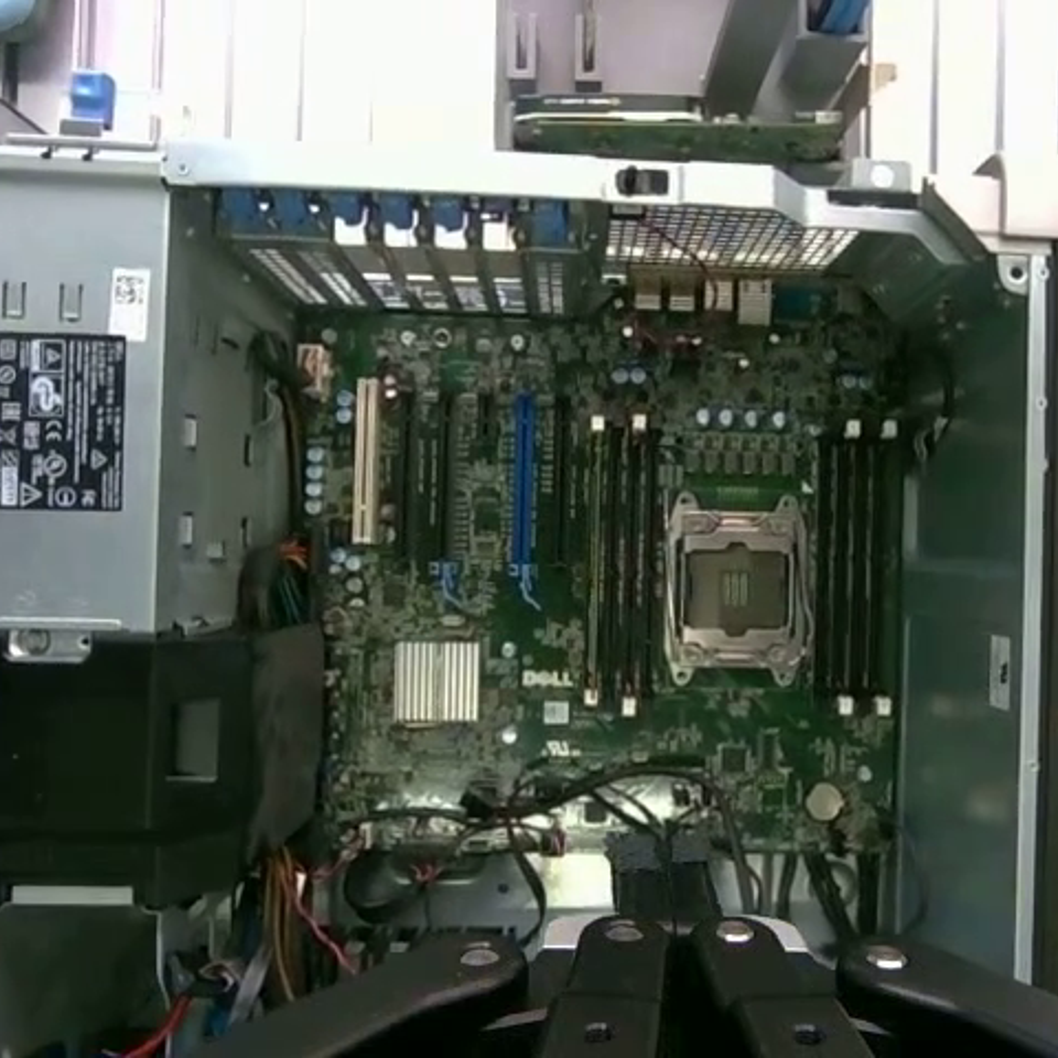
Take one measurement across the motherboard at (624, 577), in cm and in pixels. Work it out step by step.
Real size ≈ 31.2 cm
Opposite edges: (317, 596), (896, 561)
Size in pixels = √((896 − 317)² + (596 − 561)²) = 580 px
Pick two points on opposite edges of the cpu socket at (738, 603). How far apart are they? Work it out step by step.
Real size ≈ 8.3 cm
Opposite edges: (738, 512), (738, 666)
Size in pixels = 666 − 512 = 154 px
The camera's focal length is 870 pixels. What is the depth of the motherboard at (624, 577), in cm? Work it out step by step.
Depth = focal length × real size ÷ size in pixels = 870 × 31.2 ÷ 580 = 46.8 cm
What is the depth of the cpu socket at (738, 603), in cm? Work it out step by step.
Depth = focal length × real size ÷ size in pixels = 870 × 8.3 ÷ 154 = 46.9 cm
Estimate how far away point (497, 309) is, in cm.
45.9
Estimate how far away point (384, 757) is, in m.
0.461
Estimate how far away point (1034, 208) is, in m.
0.330
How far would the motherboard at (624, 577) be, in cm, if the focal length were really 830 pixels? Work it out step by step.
Depth = focal length × real size ÷ size in pixels = 830 × 31.2 ÷ 580 = 44.6 cm
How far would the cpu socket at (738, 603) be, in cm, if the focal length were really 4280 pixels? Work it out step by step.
Depth = focal length × real size ÷ size in pixels = 4280 × 8.3 ÷ 154 = 230.7 cm
